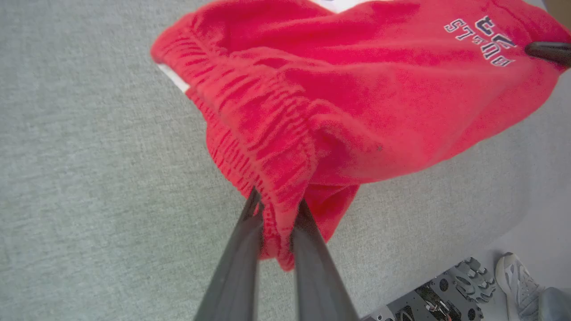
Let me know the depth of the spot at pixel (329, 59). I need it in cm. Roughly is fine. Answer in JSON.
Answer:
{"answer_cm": 15}
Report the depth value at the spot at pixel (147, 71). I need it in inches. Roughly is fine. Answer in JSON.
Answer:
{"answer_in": 5}
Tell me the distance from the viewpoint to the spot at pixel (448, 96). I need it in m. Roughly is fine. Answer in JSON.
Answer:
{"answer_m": 0.14}
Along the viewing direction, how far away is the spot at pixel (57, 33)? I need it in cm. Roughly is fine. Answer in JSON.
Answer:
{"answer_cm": 12}
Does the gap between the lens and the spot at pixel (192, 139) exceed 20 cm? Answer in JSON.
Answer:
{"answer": false}
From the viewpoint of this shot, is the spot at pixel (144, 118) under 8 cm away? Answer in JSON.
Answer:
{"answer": false}
